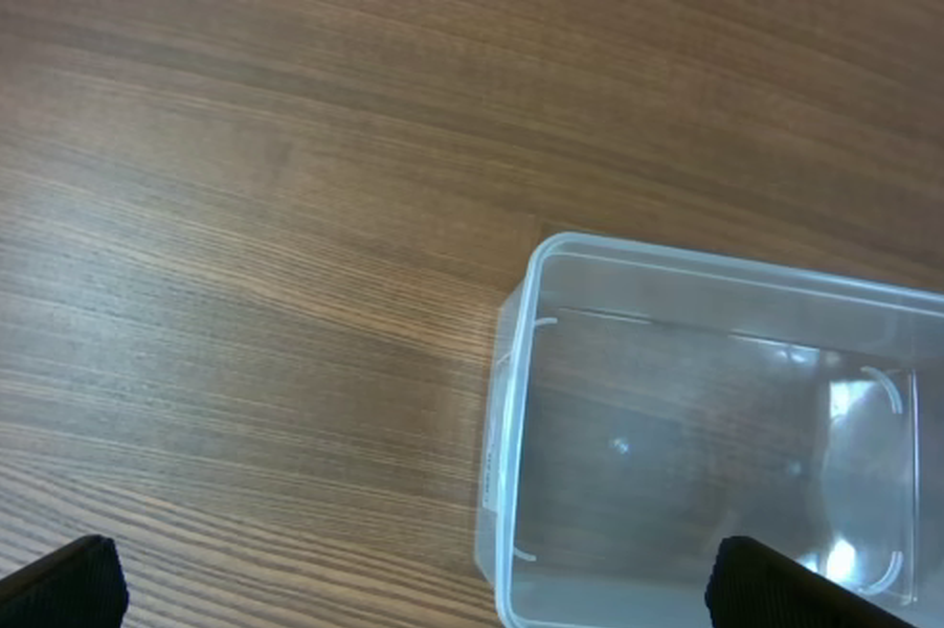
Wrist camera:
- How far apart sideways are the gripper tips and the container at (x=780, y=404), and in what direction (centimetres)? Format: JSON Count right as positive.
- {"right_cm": 23.1}
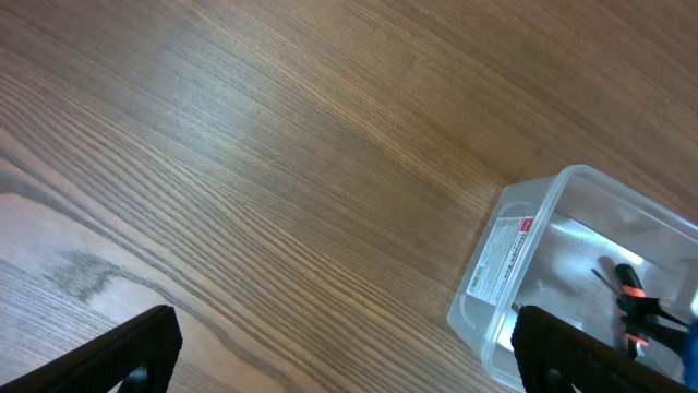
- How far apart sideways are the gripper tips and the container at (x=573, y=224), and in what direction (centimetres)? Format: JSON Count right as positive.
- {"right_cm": 24.3}
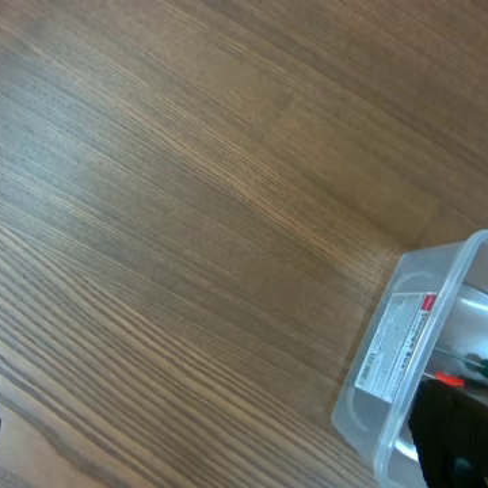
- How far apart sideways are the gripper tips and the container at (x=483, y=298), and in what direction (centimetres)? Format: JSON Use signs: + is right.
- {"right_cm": 24.2}
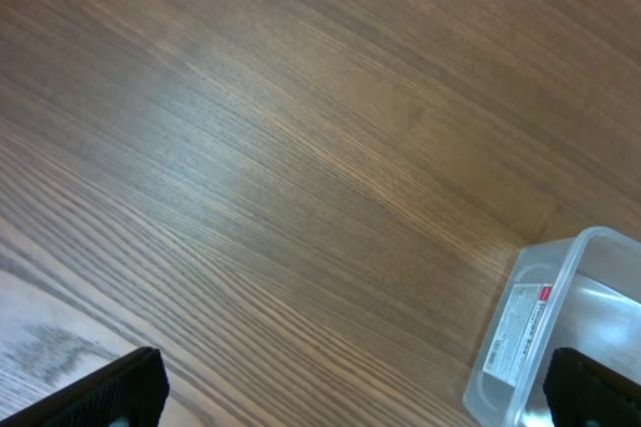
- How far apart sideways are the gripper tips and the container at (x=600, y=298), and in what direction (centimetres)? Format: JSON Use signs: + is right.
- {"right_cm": 23.5}
